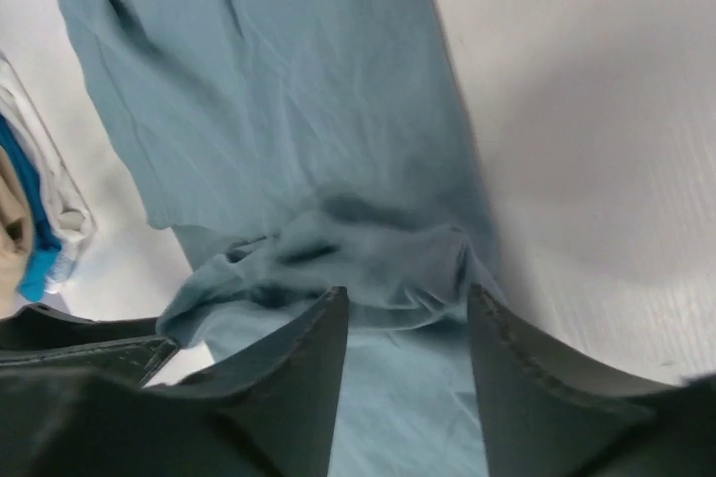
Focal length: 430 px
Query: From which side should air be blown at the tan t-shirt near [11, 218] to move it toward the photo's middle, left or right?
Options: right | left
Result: left
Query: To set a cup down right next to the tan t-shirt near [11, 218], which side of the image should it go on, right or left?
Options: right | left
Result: left
